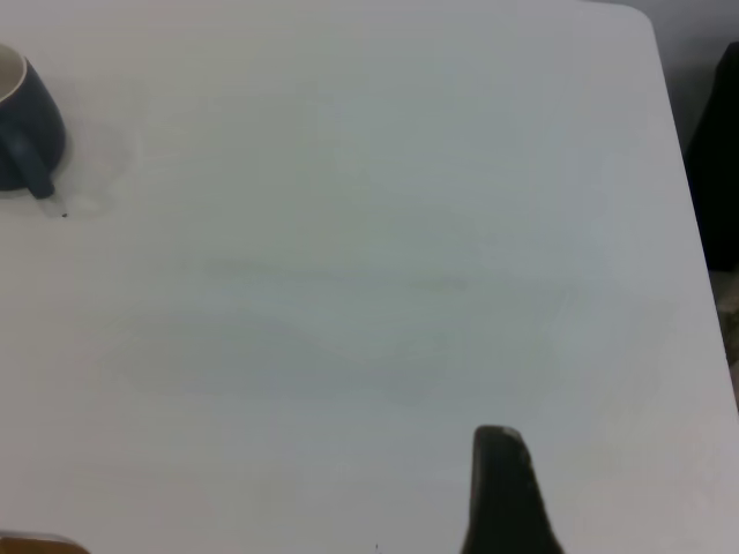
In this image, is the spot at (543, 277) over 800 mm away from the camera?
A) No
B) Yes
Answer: A
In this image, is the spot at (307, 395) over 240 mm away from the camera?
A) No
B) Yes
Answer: B
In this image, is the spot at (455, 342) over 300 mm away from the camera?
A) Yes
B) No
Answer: A
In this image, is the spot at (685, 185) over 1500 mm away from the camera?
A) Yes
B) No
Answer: B
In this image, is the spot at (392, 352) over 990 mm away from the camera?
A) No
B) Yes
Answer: A
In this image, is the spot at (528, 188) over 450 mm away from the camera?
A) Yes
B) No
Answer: A
